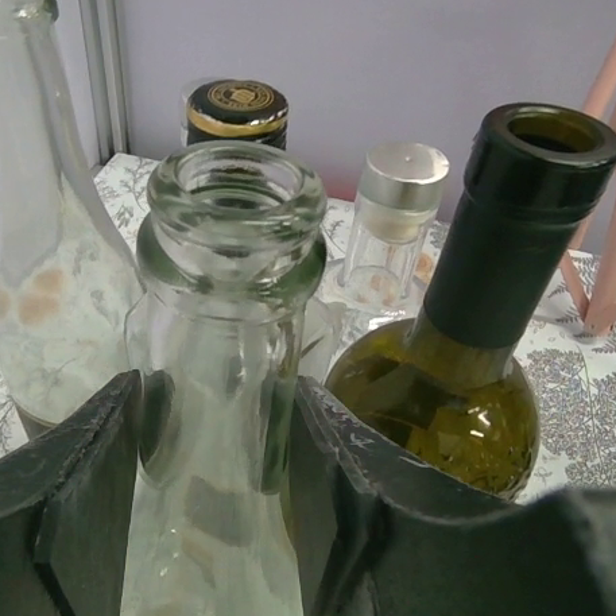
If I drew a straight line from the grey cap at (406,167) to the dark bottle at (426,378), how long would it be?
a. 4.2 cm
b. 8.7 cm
b
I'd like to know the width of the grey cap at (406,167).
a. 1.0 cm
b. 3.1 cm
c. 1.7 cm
b
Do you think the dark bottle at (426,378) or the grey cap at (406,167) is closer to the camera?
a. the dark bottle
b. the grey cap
a
